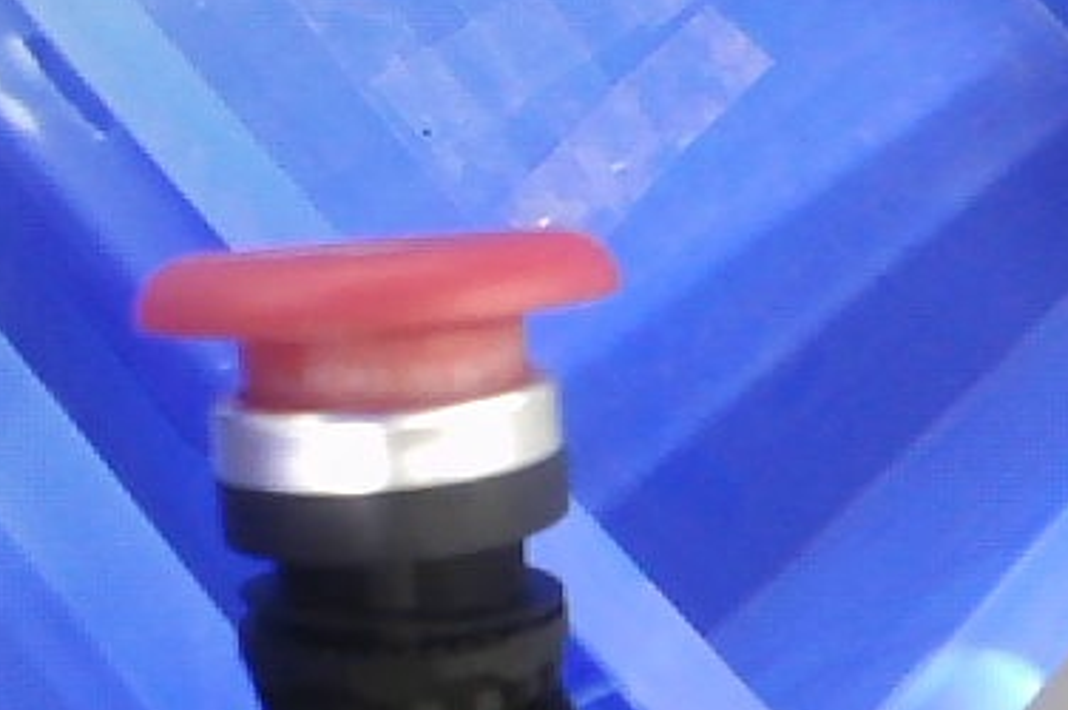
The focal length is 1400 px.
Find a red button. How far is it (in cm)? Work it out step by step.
Pixel: (399, 325)
Endpoints: (375, 243), (386, 411)
Apparent span = √((386 - 375)² + (411 - 243)²) = 168 px
Actual span ≈ 1.3 cm
Distance from the camera = focal length × actual span / apparent span = 1400 × 1.3 / 168 = 10.8 cm
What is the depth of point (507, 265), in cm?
10.5
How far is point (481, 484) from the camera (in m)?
0.108
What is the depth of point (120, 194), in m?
0.211
